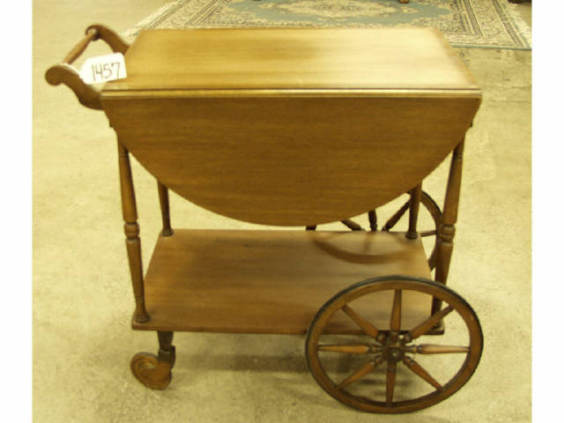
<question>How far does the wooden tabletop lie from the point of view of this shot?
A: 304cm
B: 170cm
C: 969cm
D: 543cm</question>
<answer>B</answer>
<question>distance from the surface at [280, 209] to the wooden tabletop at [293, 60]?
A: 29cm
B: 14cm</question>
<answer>A</answer>
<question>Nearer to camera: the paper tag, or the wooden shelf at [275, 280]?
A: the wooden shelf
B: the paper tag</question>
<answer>B</answer>
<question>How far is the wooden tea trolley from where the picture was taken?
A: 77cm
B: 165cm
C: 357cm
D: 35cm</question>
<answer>B</answer>
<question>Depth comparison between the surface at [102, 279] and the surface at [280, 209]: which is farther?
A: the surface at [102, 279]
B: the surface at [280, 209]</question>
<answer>A</answer>
